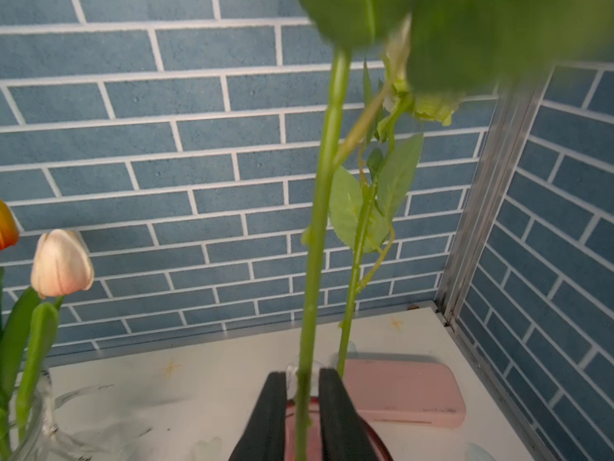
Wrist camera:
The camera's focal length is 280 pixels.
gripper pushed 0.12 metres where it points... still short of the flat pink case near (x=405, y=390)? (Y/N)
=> Y.
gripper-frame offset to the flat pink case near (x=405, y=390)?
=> 15.1 centimetres to the right; 27.8 centimetres down; 18.7 centimetres forward.
